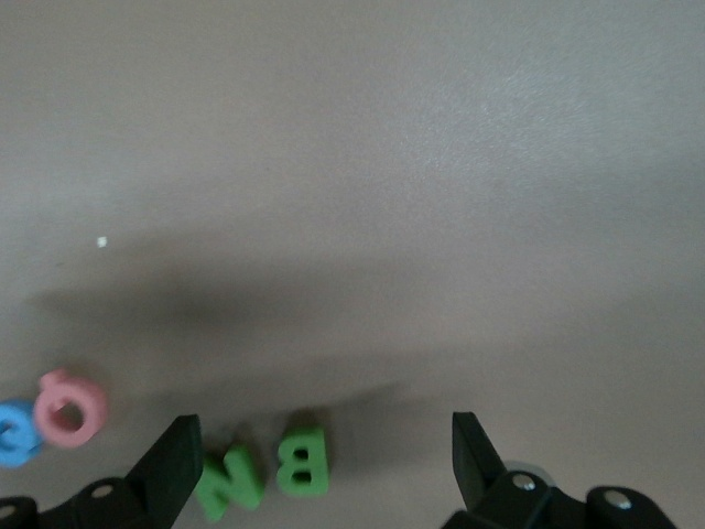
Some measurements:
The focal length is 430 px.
sensor-to-spot at (351, 66) distance: 19.1 cm
distance from camera to the spot at (221, 201): 20.0 cm
depth to the spot at (554, 474): 20.8 cm
the spot at (570, 382) range from camera: 20.2 cm
range to the spot at (593, 343): 20.0 cm
